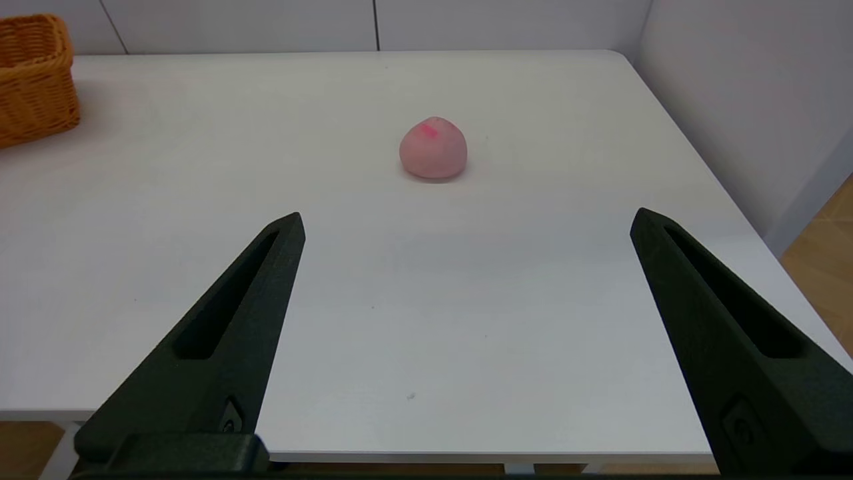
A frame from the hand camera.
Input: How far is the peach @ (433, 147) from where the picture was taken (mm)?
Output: ~394 millimeters.
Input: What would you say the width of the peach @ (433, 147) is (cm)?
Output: ~6.5 centimeters.
